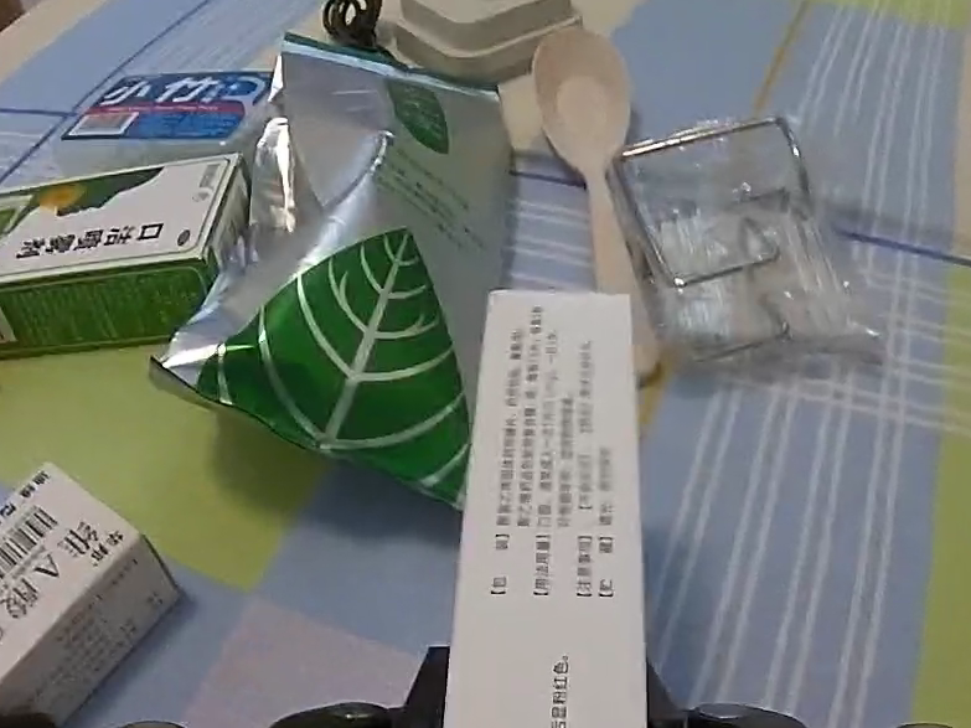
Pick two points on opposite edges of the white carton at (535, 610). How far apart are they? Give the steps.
Physical size ≈ 2.2 cm
Edges: (455, 610), (642, 610)
Size in the image = 642 - 455 = 187 px
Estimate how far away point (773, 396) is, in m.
0.236
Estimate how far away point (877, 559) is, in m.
0.202
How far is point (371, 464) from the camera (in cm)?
20.6
